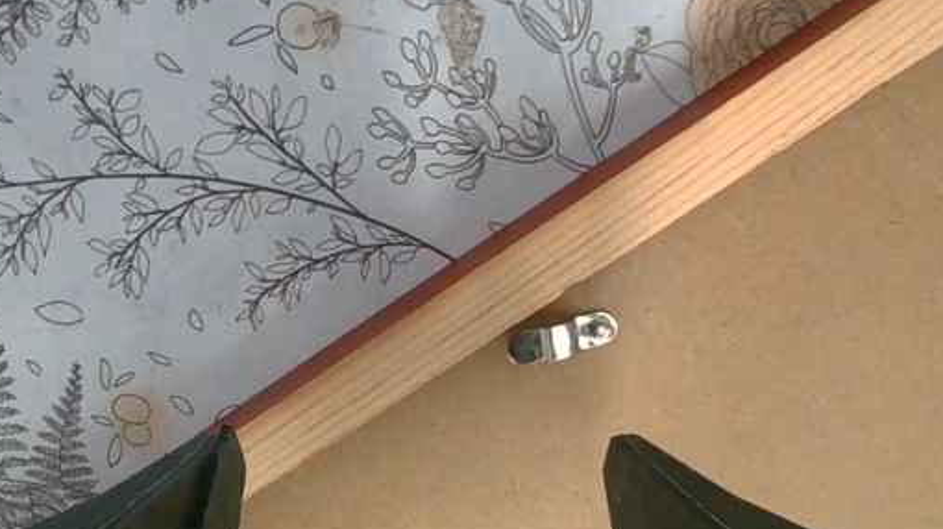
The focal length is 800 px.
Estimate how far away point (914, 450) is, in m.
0.185
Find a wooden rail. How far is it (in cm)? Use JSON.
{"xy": [683, 169], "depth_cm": 14.9}
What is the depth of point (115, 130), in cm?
16.3
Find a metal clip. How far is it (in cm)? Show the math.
Position in the image: (566, 337)
Edges: (507, 353), (618, 325)
Apparent size = sqrt((618 - 507)^2 + (353 - 325)^2) = 114 px
Actual size ≈ 2.5 cm
Depth = focal length * actual size / apparent size = 800 * 2.5 / 114 = 17.5 cm
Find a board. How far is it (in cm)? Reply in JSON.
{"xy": [849, 317], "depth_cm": 17.3}
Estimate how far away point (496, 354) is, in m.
0.172
